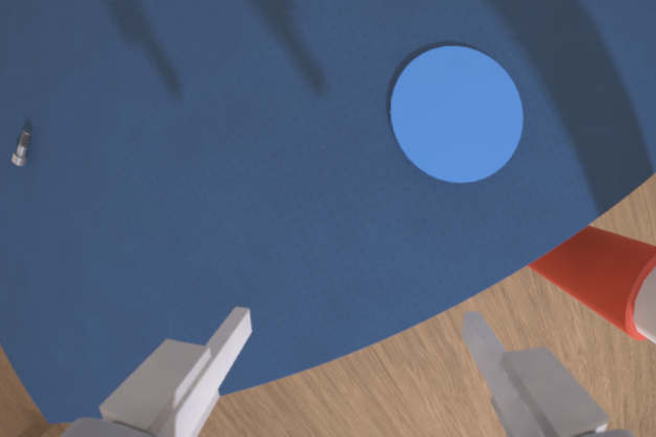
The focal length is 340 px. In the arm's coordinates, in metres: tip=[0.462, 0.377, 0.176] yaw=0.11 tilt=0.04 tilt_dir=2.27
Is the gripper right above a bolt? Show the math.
Bolt: at (21, 153)
Where the gripper would land: (360, 262)
Error right in the picture ≈ -0.358 m
Error up in the picture ≈ 0.083 m
Picture right, in the arm's axes = (cos(yaw), sin(yaw)) = (cos(0.11), sin(0.11)) = (0.994, 0.110)
Picture up, in the arm's axes = (-sin(yaw), cos(yaw)) = (-0.110, 0.994)
Move = error right × picture right + error up × picture up = -0.358 × (0.994, 0.110) + 0.083 × (-0.110, 0.994) = (-0.365, 0.043) m
New position = tip + move = (0.462, 0.377) + (-0.365, 0.043) = (0.097, 0.420) m
Distance to move = √((-0.365)² + 0.043²) = 0.368 m
Lined up (within 0.02 m)? 0.368 ≥ 0.02, so no
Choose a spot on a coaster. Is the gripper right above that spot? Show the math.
Coaster: at (456, 113)
Where the gripper would land: (360, 262)
Error right in the picture ≈ 0.065 m
Error up in the picture ≈ 0.106 m
Picture right, in the arm's axes = (cos(yaw), sin(yaw)) = (cos(0.11), sin(0.11)) = (0.994, 0.110)
Picture up, in the arm's axes = (-sin(yaw), cos(yaw)) = (-0.110, 0.994)
Move = error right × picture right + error up × picture up = 0.065 × (0.994, 0.110) + 0.106 × (-0.110, 0.994) = (0.053, 0.113) m
New position = tip + move = (0.462, 0.377) + (0.053, 0.113) = (0.515, 0.490) m
Distance to move = √(0.053² + 0.113²) = 0.125 m
Lined up (within 0.02 m)? 0.125 ≥ 0.02, so no
